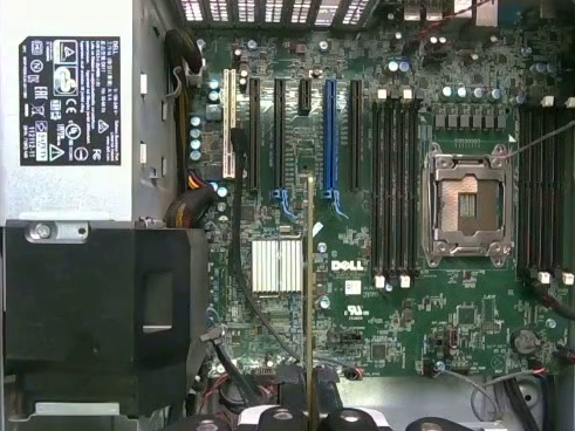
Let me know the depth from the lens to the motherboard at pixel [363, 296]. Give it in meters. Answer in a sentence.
Measured from the camera, the motherboard at pixel [363, 296] is 0.383 meters away.

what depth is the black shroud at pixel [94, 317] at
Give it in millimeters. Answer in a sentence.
The distance from the camera to the black shroud at pixel [94, 317] is 224 millimeters.

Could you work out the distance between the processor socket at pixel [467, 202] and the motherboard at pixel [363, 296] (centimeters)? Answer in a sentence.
The direct distance between the processor socket at pixel [467, 202] and the motherboard at pixel [363, 296] works out to 11.7 centimeters.

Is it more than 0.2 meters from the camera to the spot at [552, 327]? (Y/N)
Y

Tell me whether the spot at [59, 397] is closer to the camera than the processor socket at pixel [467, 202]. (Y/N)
Y

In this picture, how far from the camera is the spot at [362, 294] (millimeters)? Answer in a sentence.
From the lens, the spot at [362, 294] is about 384 millimeters away.

